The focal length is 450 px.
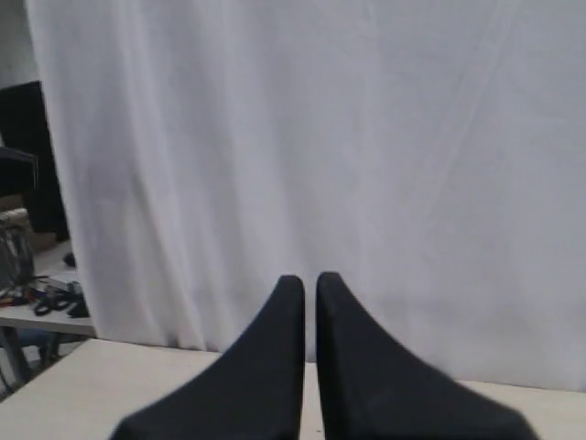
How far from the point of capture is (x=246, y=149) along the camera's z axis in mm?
713

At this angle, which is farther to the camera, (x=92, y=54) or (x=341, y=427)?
(x=92, y=54)

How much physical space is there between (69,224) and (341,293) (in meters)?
0.921

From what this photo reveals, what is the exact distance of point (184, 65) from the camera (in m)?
0.709

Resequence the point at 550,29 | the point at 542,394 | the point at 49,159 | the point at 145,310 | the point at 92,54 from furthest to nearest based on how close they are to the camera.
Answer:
the point at 49,159
the point at 145,310
the point at 92,54
the point at 542,394
the point at 550,29

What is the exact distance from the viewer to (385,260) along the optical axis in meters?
0.681

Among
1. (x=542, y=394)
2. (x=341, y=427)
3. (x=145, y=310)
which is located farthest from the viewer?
(x=145, y=310)

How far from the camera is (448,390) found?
0.063 meters

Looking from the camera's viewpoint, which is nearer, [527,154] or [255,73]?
[527,154]

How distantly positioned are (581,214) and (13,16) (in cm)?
503.7

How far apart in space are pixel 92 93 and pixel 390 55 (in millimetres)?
512

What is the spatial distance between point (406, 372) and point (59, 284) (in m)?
1.364

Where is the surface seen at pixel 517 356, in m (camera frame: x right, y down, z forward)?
(0.321, 0.219, 0.648)

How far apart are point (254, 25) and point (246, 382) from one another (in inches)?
25.50

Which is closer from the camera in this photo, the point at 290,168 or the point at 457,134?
the point at 457,134

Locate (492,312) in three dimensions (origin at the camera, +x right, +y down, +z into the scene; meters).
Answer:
(0.283, 0.155, 0.643)

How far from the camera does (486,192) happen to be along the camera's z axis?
598 mm

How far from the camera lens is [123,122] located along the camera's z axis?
780 mm

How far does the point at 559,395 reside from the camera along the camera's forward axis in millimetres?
623

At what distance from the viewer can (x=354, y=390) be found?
6.4cm

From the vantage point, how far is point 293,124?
0.671m

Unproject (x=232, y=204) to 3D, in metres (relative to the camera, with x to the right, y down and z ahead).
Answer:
(-0.100, 0.004, 0.754)

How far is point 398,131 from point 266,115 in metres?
0.198
